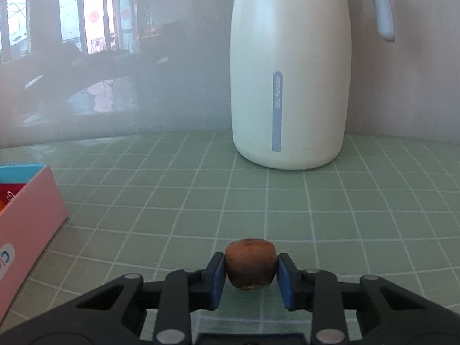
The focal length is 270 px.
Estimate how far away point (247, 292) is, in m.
0.160
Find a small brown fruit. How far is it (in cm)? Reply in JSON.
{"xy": [250, 263], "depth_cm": 12.6}
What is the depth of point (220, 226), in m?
0.211
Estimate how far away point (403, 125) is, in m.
0.360
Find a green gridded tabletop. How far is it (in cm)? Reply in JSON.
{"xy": [403, 224], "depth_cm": 20.3}
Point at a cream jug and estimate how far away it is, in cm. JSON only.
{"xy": [290, 68], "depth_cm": 21.7}
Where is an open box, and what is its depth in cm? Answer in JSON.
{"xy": [21, 224], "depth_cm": 15.4}
